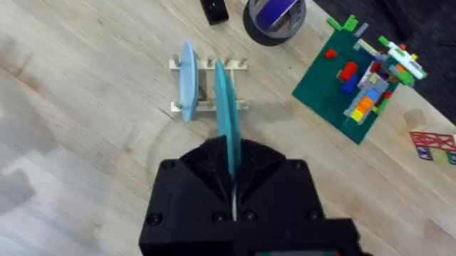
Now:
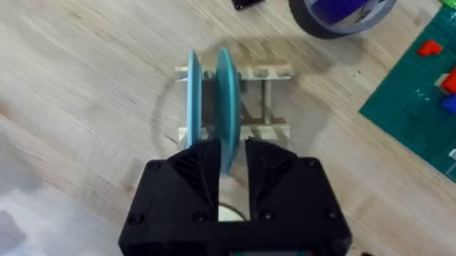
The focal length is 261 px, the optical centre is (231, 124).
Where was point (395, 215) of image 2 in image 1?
[322, 169]
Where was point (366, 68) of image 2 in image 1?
[294, 65]
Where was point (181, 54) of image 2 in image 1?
[172, 51]
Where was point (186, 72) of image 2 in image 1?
[179, 64]
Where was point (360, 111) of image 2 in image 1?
[292, 93]
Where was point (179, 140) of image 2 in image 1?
[170, 112]
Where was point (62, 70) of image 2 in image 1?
[85, 58]
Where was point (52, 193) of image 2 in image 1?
[64, 153]
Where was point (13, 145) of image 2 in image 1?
[37, 113]
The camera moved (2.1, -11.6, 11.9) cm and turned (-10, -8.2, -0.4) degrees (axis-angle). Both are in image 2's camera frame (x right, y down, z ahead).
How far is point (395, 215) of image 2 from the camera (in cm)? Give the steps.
In image 1: (322, 169)
Lens distortion: small
Without the rotation = (322, 169) rotated by (10, 8.2, 0.4) degrees = (364, 125)
Shift in y = 125 - 215 = -90 px
Pixels from centre = 125 - 124 = 1 px
Depth = (focal length * move down - pixels from centre * move ahead) / shift = (261 * (-11.6) - 1 * 11.9) / (-90) = (-3027.6 - 11.9) / (-90) = -3039.5 / (-90) = 33.8 cm
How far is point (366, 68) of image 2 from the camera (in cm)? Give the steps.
In image 1: (294, 65)
Lens distortion: small
Without the rotation = (294, 65) rotated by (10, 8.2, 0.4) degrees = (341, 11)
Shift in y = 11 - 68 = -57 px
Pixels from centre = 11 - 124 = -113 px
Depth = (focal length * move down - pixels from centre * move ahead) / shift = (261 * (-11.6) - (-113) * 11.9) / (-57) = (-3027.6 - (-1344.7)) / (-57) = -1682.9 / (-57) = 29.5 cm
